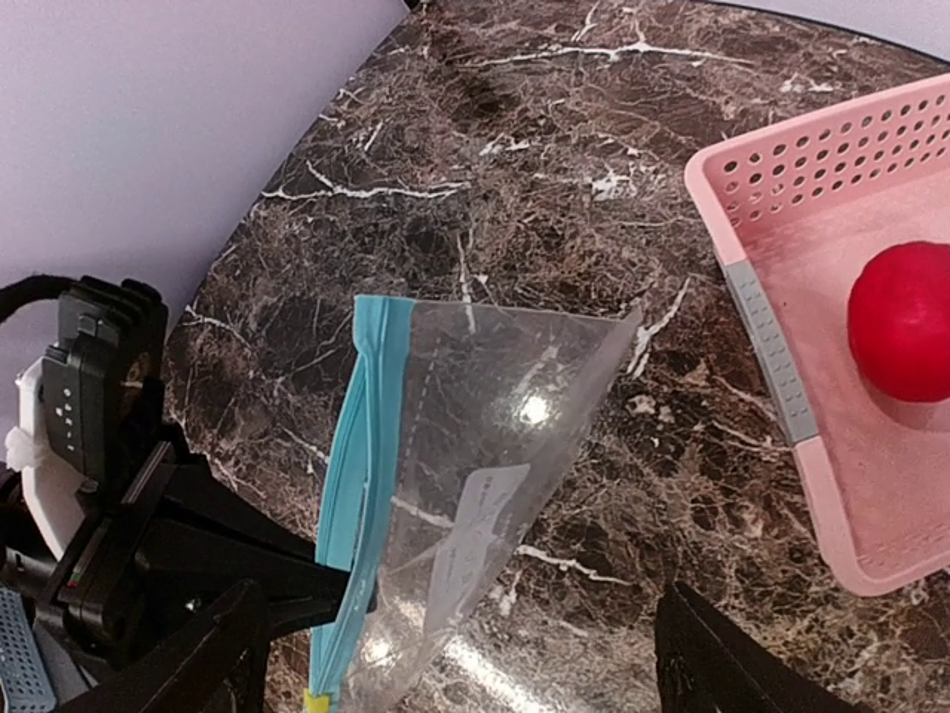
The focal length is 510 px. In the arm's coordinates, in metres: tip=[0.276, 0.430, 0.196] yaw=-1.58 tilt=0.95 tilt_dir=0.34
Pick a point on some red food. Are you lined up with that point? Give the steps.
Red food: at (898, 303)
Going straight down, the gripper lands at: (613, 583)
Error right in the picture ≈ 0.155 m
Error up in the picture ≈ 0.096 m
Picture right, in the arm's axes = (cos(yaw), sin(yaw)) = (cos(-1.58), sin(-1.58)) = (-0.009, -1.000)
Picture up, in the arm's axes = (-sin(yaw), cos(yaw)) = (1.000, -0.009)
Move = error right × picture right + error up × picture up = 0.155 × (-0.009, -1.000) + 0.096 × (1.000, -0.009) = (0.095, -0.156) m
Target = tip + move = (0.276, 0.430) + (0.095, -0.156) = (0.371, 0.274) m
Distance to move = √(0.095² + (-0.156)²) = 0.183 m
Lined up (within 0.02 m)? 0.183 ≥ 0.02, so no
